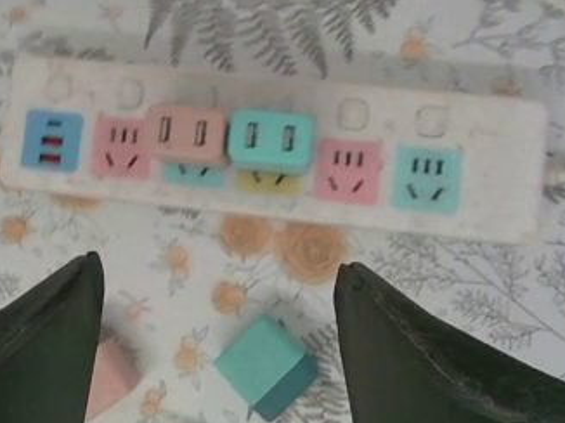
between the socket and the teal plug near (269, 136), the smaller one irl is the teal plug.
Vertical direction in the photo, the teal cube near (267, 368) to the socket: up.
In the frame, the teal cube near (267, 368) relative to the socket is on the left.
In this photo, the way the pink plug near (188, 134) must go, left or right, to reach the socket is right.
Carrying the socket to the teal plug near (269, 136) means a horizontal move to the left in the frame.
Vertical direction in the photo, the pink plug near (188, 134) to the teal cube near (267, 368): down.
